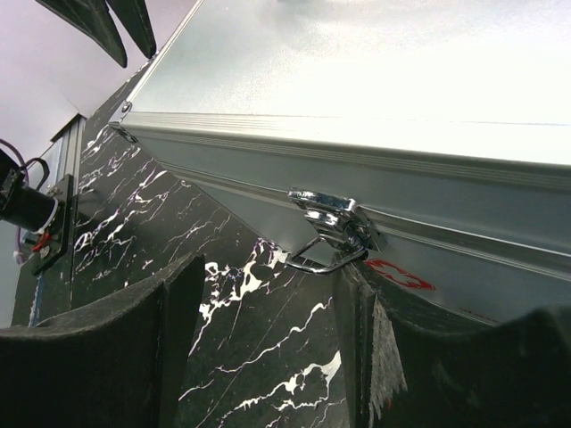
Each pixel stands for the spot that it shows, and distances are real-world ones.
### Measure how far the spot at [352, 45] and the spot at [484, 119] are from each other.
about 2.0 inches

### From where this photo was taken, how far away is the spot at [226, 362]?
about 10.6 inches

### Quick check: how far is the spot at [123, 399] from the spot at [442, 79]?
about 3.9 inches

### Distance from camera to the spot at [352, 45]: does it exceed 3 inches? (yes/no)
yes

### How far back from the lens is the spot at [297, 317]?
about 10.0 inches

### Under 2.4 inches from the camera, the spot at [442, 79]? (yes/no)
no

